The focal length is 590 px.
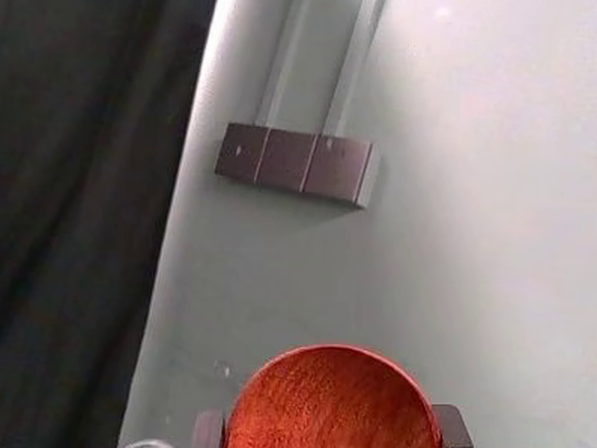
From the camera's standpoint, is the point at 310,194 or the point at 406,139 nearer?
the point at 406,139

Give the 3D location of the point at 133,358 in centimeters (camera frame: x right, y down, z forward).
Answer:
(-25.3, 20.6, 90.3)

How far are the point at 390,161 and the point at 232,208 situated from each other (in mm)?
276

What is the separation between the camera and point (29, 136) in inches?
32.49

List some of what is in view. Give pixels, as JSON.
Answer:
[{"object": "spoon bowl", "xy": [334, 445]}]

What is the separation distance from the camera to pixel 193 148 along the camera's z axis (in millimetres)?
968

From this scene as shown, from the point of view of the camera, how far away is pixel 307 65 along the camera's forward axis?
924 millimetres

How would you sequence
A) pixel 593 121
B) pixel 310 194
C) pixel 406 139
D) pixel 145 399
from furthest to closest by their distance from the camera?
pixel 145 399 → pixel 310 194 → pixel 406 139 → pixel 593 121

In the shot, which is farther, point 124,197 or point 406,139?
point 124,197

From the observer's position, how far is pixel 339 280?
83.5 cm

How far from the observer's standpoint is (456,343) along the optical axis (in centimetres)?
73.7

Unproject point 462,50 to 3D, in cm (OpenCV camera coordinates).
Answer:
(22.1, -23.5, 79.9)

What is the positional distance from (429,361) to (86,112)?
0.605 meters

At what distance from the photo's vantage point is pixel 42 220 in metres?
0.868

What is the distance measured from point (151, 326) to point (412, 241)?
47.8 centimetres

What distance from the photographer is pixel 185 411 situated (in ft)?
3.076

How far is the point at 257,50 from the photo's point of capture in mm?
967

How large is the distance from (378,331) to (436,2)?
1.528ft
